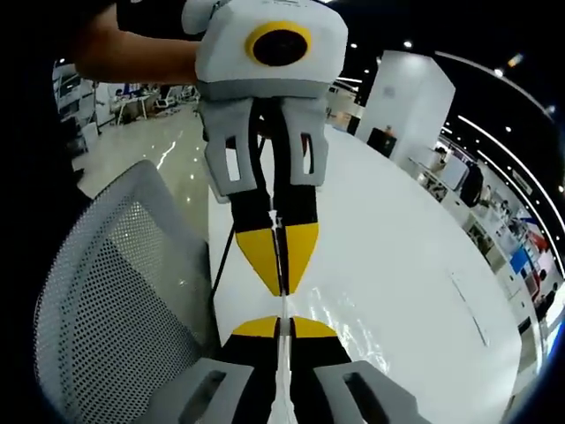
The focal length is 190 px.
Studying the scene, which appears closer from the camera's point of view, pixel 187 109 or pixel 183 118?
pixel 183 118

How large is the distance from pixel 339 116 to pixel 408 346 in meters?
5.77

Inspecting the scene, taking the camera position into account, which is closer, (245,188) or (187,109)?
(245,188)

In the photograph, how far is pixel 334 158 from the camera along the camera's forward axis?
74.7cm

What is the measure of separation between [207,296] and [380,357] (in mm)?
259

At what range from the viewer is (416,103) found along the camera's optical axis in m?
1.56

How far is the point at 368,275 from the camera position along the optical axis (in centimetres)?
30.7

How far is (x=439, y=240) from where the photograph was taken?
1.598ft

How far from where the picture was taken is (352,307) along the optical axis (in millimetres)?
251

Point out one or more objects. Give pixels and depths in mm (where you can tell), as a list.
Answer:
- table [397, 230]: 446 mm
- bag [350, 328]: 225 mm
- mesh chair [106, 300]

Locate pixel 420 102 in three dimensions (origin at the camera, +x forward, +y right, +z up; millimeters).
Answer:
(1534, 1802, 1628)

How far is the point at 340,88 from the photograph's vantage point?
435.9 cm

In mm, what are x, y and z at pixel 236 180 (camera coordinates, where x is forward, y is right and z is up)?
(99, -26, 25)

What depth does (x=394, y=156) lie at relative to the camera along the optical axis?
210.8cm

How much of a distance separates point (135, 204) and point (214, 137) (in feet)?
0.47

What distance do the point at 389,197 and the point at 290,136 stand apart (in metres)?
0.64

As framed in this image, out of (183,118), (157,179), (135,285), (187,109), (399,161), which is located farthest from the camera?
(187,109)

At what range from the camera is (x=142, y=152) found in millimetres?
2126
